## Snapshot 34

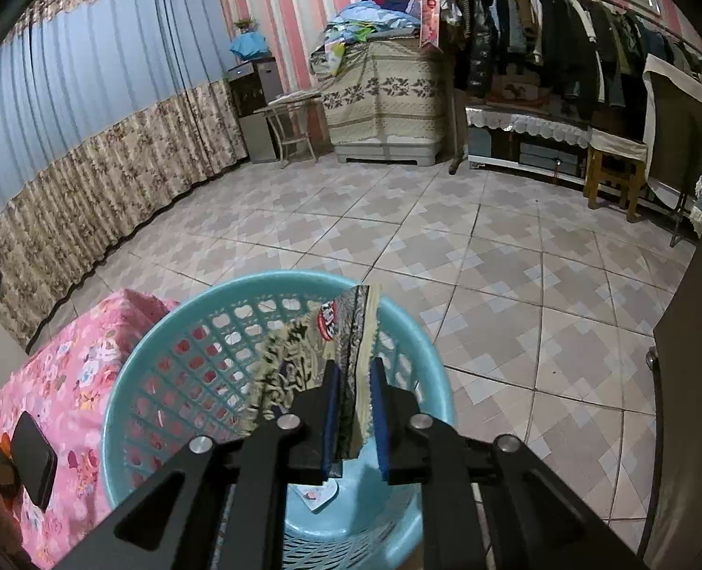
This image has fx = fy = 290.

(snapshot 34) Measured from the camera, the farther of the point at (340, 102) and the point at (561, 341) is the point at (340, 102).
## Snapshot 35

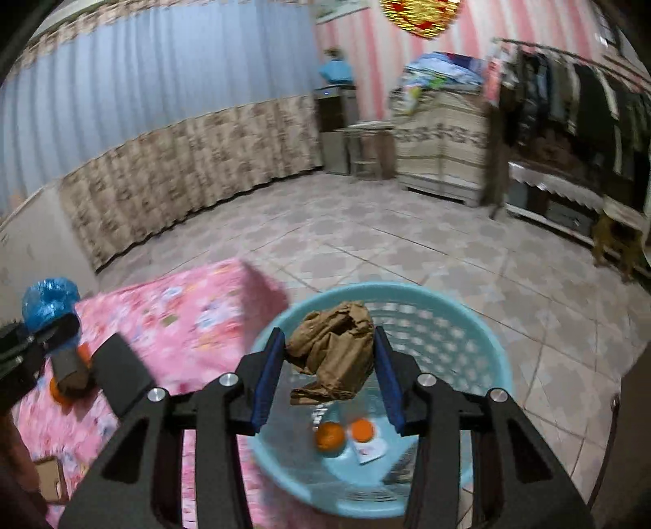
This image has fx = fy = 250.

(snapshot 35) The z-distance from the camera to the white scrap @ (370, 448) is 0.32m.
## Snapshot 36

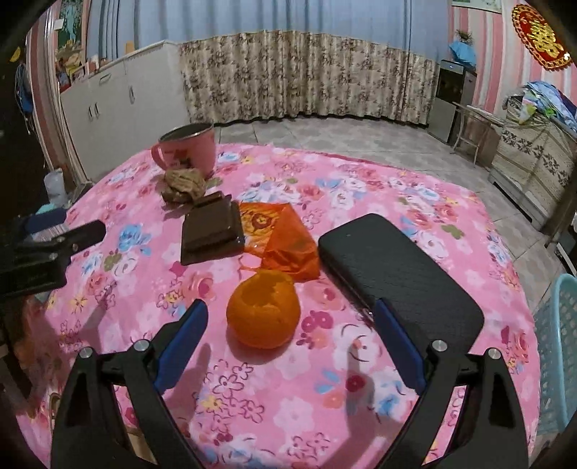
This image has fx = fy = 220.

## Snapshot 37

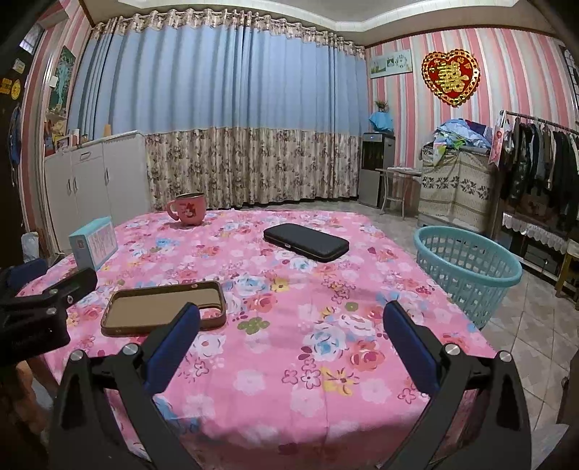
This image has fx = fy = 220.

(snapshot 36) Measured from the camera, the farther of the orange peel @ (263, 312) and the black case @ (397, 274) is the black case.
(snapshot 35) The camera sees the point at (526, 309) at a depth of 0.80m.
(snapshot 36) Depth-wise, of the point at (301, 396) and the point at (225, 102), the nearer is the point at (301, 396).
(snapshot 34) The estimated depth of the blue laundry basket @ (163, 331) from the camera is 0.21m.
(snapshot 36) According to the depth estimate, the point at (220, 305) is 0.16m from the camera.
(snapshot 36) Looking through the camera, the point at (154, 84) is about 1.01m away.
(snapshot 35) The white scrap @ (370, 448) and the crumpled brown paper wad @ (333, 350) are 0.34m apart.
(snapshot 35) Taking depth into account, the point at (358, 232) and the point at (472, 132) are 1.10m apart.
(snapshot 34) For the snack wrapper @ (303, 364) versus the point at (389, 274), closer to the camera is the snack wrapper @ (303, 364).
